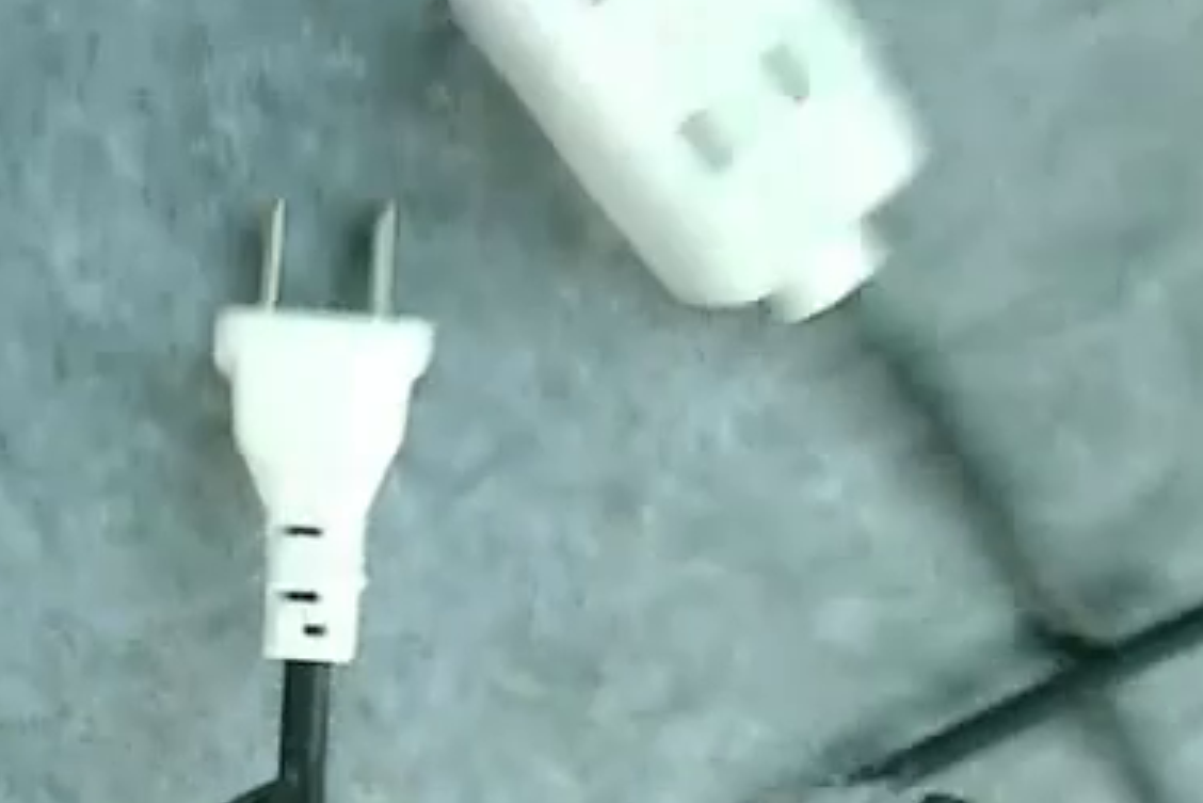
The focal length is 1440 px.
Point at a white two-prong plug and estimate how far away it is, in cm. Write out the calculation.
Position in the image: (321, 446)
Endpoints: (235, 435), (404, 435)
Apparent size = 404 - 235 = 169 px
Real size: about 1.9 cm
Distance = focal length * real size / apparent size = 1440 * 1.9 / 169 = 16.2 cm
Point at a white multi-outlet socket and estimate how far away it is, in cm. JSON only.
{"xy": [695, 52], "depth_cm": 15.0}
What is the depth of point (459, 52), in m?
0.166
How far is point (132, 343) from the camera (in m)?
0.167
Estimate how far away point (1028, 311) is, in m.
0.178
